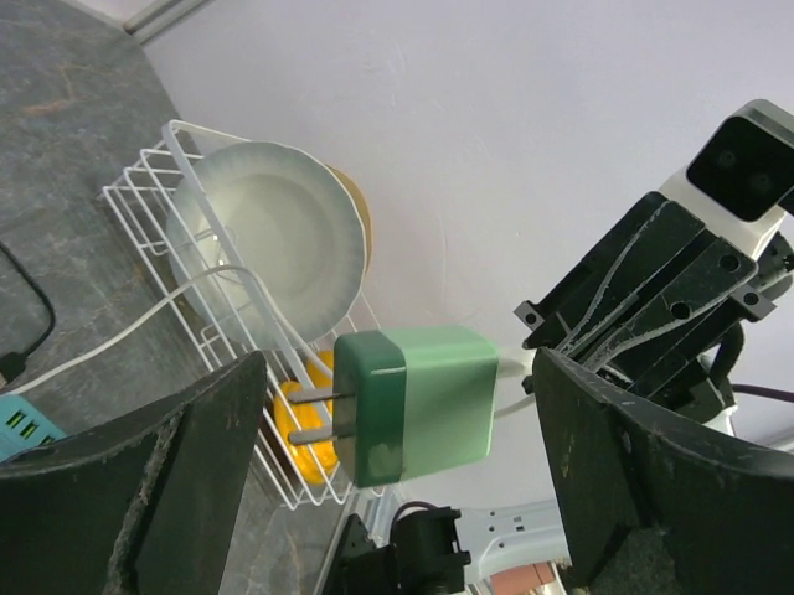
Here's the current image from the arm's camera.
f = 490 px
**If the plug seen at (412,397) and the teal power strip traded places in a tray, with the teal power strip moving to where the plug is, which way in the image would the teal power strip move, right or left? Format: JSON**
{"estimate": "right"}

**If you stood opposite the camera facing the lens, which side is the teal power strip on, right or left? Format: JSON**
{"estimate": "right"}

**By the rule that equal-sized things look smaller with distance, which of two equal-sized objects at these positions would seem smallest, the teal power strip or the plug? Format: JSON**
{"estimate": "the teal power strip"}

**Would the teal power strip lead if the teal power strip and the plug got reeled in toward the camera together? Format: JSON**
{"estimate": "no"}

